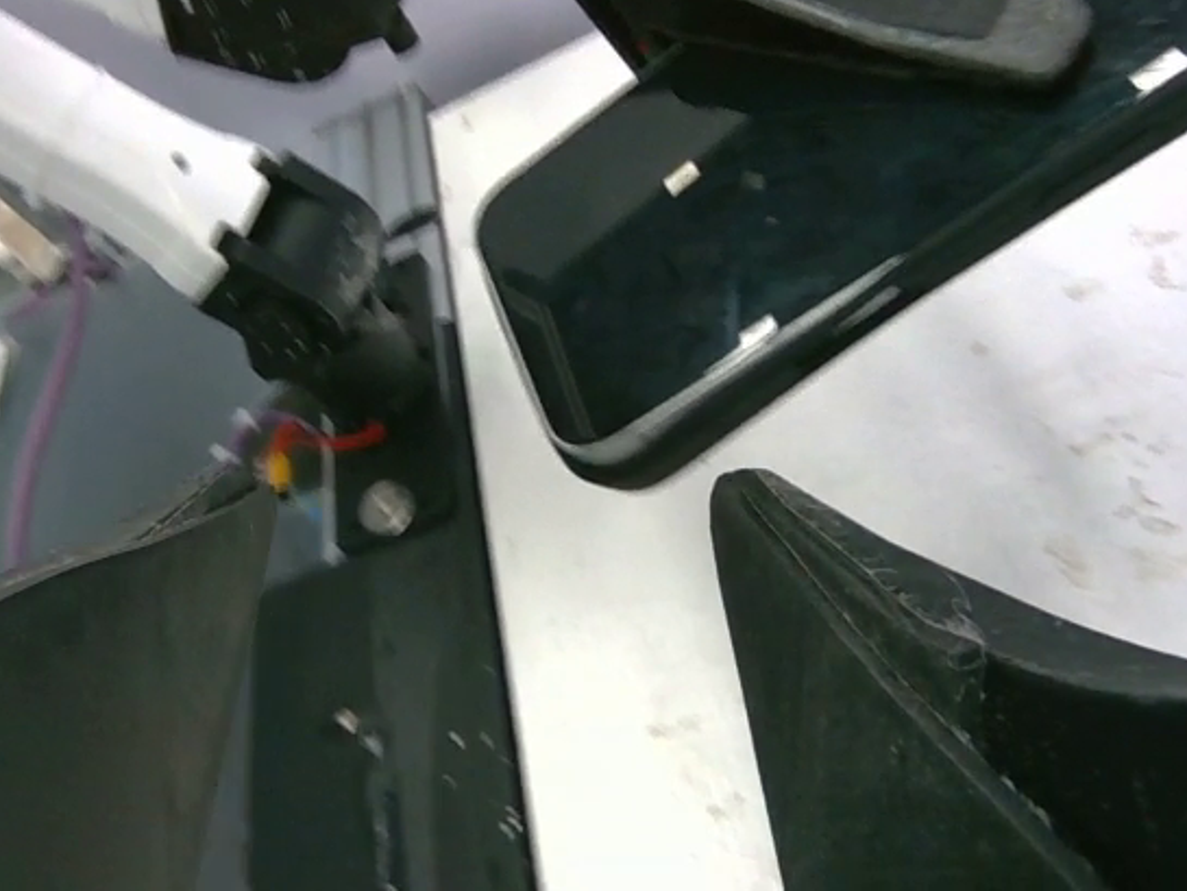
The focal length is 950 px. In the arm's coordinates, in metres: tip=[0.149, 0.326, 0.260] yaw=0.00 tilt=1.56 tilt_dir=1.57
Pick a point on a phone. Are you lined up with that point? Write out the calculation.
Phone: pixel (774, 194)
Where the gripper would land, going straight down: (819, 840)
Error right in the image ≈ 0.053 m, ignoring height (the point only appears left of the landing spot because of the viewpoint)
Error up in the image ≈ 0.041 m
Image right, in the arm's axes = (cos(yaw), sin(yaw)) = (cos(0.00), sin(0.00)) = (1.000, 0.000)
Image up, in the arm's axes = (-sin(yaw), cos(yaw)) = (0.000, 1.000)
Move = error right * image right + error up * image up = 0.053 * (1.000, 0.000) + 0.041 * (0.000, 1.000) = (0.053, 0.041) m
Target = tip + move = (0.149, 0.326) + (0.053, 0.041) = (0.202, 0.367) m
Length of the move = sqrt(0.053^2 + 0.041^2) = 0.067 m
Lined up (within 0.02 m)? 0.067 >= 0.02, so no
